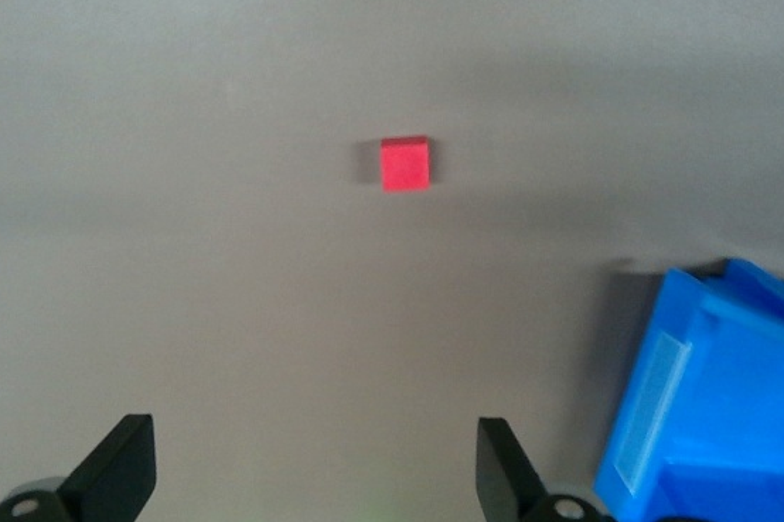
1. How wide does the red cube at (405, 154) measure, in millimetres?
34 mm
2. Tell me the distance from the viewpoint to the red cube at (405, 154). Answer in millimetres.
395 mm
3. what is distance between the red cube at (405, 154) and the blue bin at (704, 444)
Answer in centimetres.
40.5 cm
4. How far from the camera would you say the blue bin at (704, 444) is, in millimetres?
512 mm
